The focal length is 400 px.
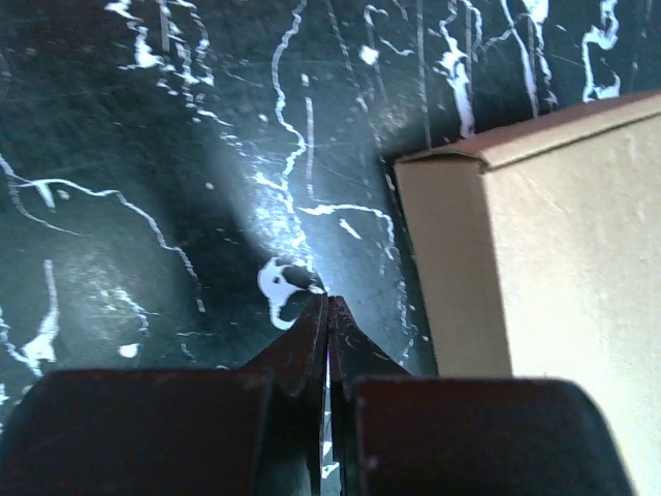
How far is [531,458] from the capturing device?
3.1cm

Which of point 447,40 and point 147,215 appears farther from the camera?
point 447,40

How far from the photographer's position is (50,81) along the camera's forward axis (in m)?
0.12

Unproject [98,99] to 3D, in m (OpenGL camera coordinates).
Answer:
(-0.072, 0.047, -0.123)

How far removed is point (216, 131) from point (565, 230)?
118mm

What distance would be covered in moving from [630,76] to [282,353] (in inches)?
8.38

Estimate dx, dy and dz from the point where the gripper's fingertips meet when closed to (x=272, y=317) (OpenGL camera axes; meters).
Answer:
(-0.021, -0.006, -0.005)

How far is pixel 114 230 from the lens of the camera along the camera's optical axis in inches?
5.16

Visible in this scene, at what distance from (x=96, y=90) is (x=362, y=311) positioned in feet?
0.40

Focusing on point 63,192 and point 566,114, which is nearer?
point 63,192

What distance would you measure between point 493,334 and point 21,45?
0.549ft

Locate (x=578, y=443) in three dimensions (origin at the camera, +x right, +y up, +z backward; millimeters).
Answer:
(19, -15, -31)

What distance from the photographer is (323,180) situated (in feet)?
0.50

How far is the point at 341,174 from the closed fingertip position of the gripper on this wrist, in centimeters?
4.9

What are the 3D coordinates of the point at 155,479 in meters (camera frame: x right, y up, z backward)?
(-0.013, -0.017, -0.029)

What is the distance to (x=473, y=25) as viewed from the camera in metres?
0.16

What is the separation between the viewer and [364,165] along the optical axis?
0.509 feet

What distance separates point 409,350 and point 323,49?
0.13m

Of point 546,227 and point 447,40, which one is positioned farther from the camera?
point 447,40

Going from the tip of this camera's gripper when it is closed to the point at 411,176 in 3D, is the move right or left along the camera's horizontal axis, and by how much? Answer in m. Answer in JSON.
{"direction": "right", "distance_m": 0.031}

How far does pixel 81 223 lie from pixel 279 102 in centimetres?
7.6

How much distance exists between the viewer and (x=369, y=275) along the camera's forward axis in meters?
0.17

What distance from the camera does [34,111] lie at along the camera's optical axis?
4.65 inches

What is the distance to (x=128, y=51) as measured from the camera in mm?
123

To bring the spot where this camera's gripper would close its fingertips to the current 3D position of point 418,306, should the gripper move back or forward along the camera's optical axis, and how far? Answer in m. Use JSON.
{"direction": "forward", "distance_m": 0.027}
